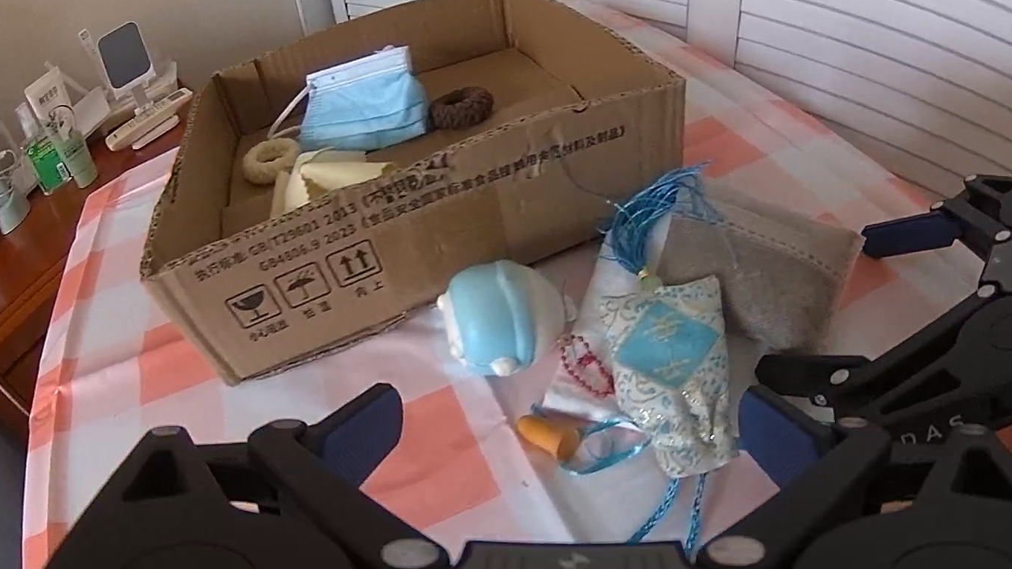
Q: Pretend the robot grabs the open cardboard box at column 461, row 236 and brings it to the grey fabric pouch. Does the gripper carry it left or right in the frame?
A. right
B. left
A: A
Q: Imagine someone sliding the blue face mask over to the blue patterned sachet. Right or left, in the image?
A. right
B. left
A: A
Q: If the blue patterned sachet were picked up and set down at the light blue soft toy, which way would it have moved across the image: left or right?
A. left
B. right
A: A
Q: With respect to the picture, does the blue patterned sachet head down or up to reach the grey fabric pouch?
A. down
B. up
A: B
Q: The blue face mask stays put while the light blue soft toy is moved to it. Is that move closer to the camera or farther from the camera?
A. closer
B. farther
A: B
